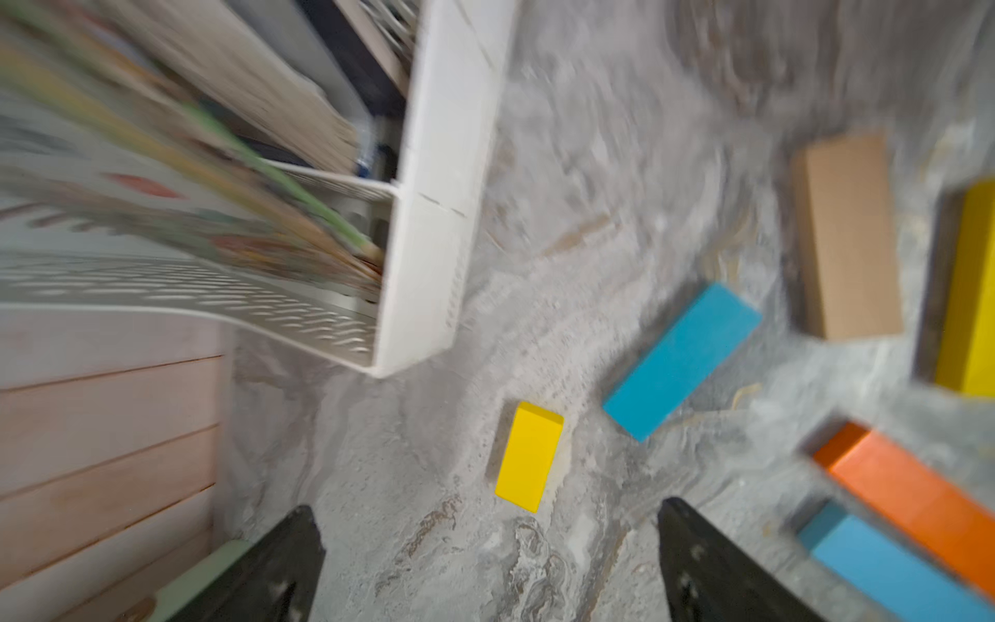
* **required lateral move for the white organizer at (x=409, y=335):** left
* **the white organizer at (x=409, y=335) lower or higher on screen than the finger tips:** higher
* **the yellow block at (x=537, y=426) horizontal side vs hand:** right
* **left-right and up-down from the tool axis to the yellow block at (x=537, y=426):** 31 millimeters to the right, then 68 millimeters down
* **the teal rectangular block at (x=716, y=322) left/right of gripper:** right
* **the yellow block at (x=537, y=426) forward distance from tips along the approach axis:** 105 millimeters
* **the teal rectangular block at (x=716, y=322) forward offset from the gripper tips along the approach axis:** 102 millimeters
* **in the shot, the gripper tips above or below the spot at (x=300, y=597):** above
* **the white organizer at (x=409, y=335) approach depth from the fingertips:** 96 millimeters
